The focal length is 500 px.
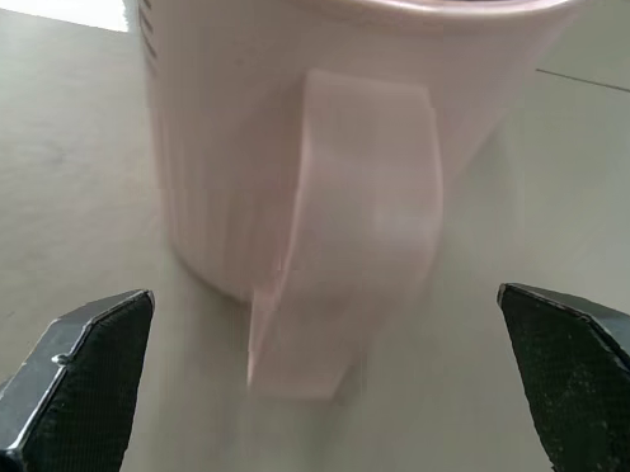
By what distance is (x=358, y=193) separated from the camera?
0.237 feet

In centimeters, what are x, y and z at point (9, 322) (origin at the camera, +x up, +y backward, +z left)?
(-2.2, -12.0, 7.7)

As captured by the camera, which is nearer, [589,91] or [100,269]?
[100,269]

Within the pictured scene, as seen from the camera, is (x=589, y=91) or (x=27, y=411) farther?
(x=589, y=91)

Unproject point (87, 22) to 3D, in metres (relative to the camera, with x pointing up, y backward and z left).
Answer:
(0.082, -0.185, 0.087)

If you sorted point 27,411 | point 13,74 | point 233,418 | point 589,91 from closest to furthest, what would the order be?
1. point 27,411
2. point 233,418
3. point 13,74
4. point 589,91

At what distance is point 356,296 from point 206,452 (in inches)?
2.38

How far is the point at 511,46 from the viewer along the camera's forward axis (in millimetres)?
72

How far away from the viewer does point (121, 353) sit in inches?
3.17

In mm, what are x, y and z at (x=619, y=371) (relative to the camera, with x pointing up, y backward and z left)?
(-18, -70, -41)

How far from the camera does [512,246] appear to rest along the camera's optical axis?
163 mm

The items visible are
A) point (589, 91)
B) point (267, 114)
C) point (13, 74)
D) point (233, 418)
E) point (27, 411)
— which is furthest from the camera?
point (589, 91)

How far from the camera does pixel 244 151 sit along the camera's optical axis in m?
0.09

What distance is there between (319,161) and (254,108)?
0.01m

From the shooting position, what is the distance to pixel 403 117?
0.07 m

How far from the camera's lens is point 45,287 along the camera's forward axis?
12.7cm

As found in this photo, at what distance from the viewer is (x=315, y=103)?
0.240 feet

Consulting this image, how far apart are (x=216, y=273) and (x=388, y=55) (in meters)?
0.08

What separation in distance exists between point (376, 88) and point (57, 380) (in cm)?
5.9

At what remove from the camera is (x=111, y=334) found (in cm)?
7.7

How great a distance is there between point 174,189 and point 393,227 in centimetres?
5.8

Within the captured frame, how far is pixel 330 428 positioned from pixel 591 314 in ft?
0.22
